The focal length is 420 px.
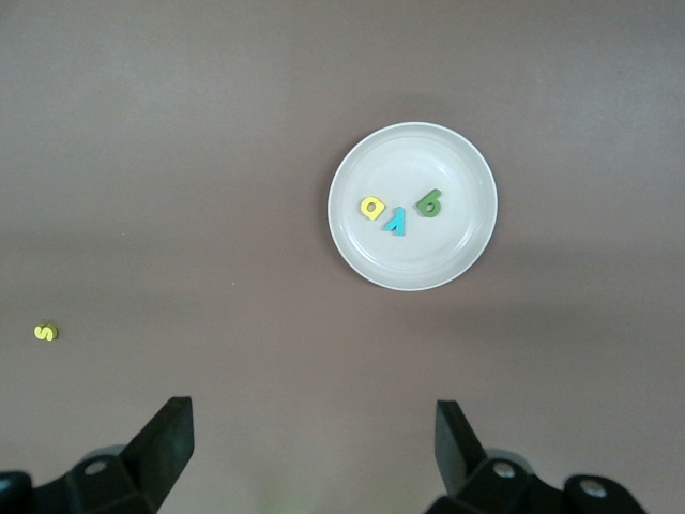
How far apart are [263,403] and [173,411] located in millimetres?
471

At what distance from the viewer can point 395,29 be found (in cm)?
45.9

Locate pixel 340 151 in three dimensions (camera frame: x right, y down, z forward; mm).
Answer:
(-5, -127, 493)

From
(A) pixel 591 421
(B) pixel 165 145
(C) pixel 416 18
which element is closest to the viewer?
(C) pixel 416 18

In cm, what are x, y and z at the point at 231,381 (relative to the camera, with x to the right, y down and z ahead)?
(-15.7, 17.0, 57.0)

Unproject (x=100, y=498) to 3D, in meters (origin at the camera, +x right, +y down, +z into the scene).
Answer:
(-0.057, 0.056, 0.095)

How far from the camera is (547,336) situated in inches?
21.26

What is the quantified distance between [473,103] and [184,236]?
385 millimetres

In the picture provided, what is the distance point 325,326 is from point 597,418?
1.298 ft

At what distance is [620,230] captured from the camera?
505 millimetres

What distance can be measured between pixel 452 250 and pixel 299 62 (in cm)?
28.4

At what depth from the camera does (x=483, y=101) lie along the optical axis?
47.5cm

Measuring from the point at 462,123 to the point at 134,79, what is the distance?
38.6 cm

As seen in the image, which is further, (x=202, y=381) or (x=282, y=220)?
(x=202, y=381)

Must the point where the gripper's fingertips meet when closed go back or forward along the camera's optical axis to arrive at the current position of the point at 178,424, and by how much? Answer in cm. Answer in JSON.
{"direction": "back", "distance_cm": 2.7}

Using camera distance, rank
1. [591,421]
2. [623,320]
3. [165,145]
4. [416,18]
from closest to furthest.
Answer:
[416,18], [165,145], [623,320], [591,421]

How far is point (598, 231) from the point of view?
0.506 meters

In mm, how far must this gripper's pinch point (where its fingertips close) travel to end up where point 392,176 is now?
371

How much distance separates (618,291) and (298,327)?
1.355ft

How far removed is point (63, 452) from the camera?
0.606 meters

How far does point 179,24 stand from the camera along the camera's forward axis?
462mm

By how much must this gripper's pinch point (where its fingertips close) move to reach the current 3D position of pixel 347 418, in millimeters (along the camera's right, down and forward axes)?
(14, 164, 415)

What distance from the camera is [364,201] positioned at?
0.499m

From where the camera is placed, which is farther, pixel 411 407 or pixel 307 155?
pixel 411 407

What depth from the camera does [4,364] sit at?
1.879 ft

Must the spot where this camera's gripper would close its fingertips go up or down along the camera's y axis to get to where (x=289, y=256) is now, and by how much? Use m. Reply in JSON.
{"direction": "up", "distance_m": 0.063}

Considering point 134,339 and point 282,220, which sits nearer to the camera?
point 282,220
